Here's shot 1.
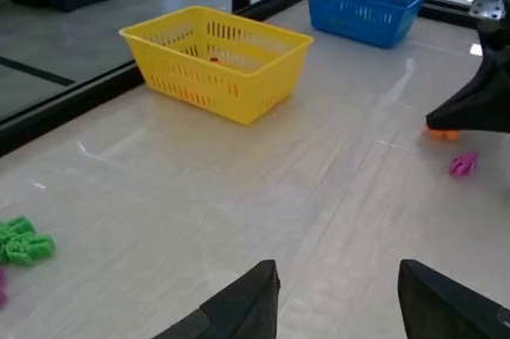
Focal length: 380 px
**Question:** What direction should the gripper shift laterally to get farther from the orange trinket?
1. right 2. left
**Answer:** 2. left

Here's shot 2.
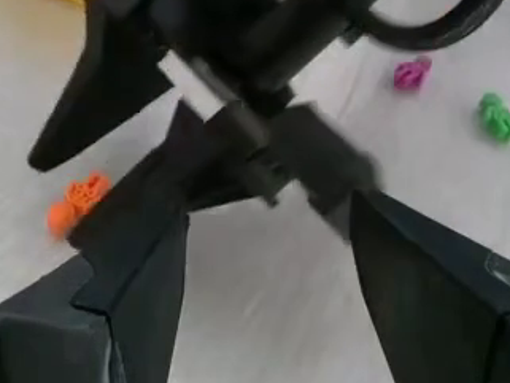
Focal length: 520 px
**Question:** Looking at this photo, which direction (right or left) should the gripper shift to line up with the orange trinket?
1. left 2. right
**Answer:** 1. left

